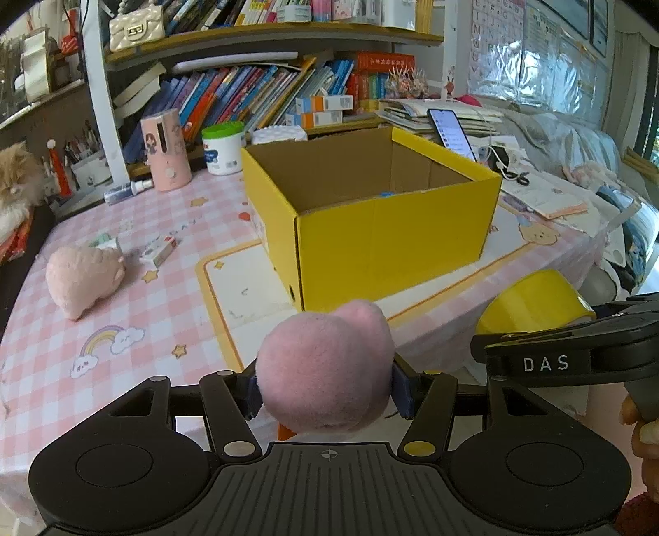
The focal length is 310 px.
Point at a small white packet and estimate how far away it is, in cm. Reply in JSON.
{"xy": [159, 252], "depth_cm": 36.2}
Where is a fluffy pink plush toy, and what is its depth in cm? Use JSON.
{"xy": [325, 367], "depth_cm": 10.2}
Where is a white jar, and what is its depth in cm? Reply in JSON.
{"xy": [221, 149], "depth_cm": 54.3}
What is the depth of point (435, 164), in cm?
37.3
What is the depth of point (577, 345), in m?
0.104
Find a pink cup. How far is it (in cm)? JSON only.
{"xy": [164, 154], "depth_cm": 49.7}
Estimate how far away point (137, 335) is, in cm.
27.9
